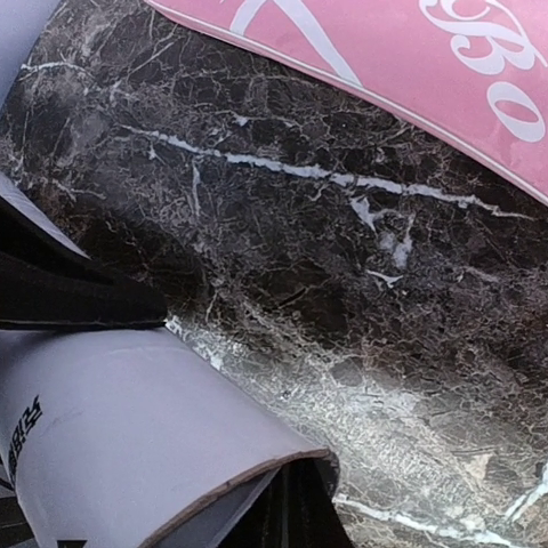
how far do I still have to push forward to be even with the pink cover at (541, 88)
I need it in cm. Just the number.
11
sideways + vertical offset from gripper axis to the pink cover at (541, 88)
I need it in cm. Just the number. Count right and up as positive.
(13, 11)
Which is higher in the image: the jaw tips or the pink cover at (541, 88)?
the pink cover at (541, 88)
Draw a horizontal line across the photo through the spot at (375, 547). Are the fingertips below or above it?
above
